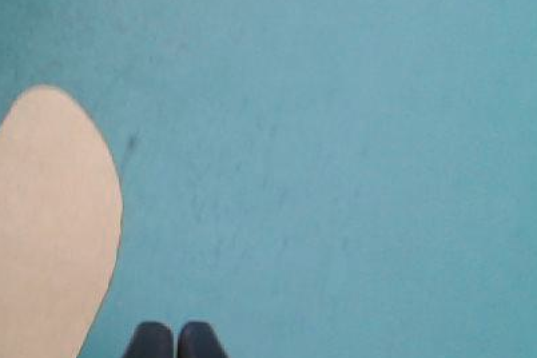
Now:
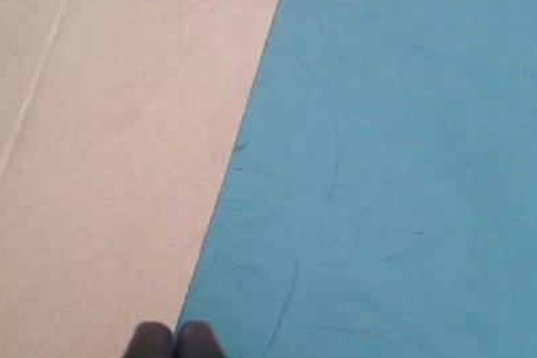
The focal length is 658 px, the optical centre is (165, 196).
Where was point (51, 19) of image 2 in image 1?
out of view
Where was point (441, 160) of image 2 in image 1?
out of view
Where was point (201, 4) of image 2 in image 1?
[30, 316]
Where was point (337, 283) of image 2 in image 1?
out of view
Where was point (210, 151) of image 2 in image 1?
out of view
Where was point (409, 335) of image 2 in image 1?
out of view
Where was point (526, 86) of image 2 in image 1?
out of view
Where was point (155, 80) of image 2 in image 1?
out of view
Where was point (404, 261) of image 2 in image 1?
out of view
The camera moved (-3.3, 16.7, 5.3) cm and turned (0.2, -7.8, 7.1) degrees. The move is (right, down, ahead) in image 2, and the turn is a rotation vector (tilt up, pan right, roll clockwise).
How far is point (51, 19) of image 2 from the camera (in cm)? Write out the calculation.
Same point in image 1: out of view, so can't triangulate
Depth ≈ 32.0 cm
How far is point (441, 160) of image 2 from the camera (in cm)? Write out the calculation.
Same point in image 1: out of view, so can't triangulate
Depth ≈ 30.5 cm
